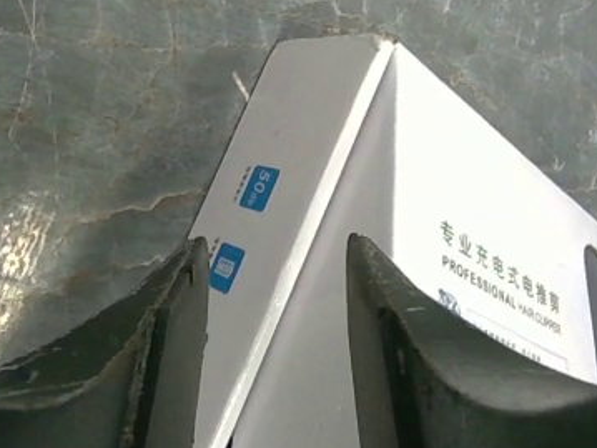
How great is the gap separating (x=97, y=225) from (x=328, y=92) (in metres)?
0.09

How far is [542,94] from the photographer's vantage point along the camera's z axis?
376 millimetres

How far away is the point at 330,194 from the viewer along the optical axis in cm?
20.3

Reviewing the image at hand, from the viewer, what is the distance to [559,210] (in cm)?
28.0

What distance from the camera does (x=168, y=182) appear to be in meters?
0.23

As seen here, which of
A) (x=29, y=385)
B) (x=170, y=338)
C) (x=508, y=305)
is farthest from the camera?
(x=508, y=305)

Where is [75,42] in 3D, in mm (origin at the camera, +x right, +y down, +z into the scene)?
(-71, -58, 203)

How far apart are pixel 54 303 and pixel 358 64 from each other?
0.13 meters

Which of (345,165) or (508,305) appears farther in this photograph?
(508,305)

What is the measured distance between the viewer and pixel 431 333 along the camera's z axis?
0.300 ft

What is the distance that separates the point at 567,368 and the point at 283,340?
13.5cm

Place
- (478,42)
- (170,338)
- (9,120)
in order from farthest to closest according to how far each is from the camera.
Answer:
(478,42)
(9,120)
(170,338)

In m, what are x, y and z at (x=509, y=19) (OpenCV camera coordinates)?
(0.113, -0.110, 0.344)

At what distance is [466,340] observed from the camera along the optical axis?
0.292 ft

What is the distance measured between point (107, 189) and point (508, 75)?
0.23 metres

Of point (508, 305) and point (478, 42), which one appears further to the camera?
point (478, 42)

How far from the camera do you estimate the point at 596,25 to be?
399 mm

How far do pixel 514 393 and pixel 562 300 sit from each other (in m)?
0.23

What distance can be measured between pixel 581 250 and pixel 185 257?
0.22 m

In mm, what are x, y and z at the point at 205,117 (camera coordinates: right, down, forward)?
(-35, -40, 239)

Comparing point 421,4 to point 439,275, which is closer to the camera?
point 439,275

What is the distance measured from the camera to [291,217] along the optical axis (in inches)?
8.07

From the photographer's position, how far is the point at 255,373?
20.3 cm
